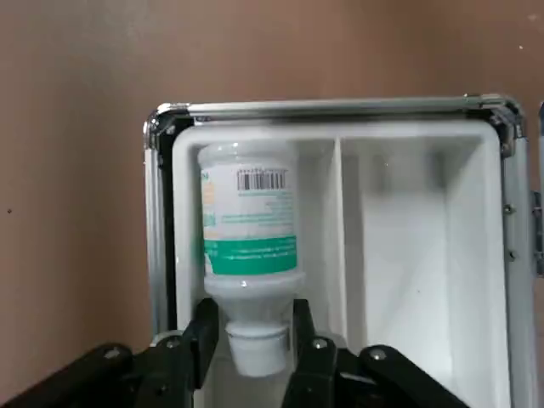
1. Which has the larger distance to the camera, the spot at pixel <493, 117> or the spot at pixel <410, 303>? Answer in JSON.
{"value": "spot at pixel <410, 303>"}
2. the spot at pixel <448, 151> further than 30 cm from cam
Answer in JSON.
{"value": false}
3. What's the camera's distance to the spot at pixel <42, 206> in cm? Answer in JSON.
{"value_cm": 25.4}
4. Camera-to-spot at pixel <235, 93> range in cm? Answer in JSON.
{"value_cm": 25.6}
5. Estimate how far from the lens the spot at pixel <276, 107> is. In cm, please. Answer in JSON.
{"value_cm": 13.7}
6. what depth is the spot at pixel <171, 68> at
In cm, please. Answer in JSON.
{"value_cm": 25.6}
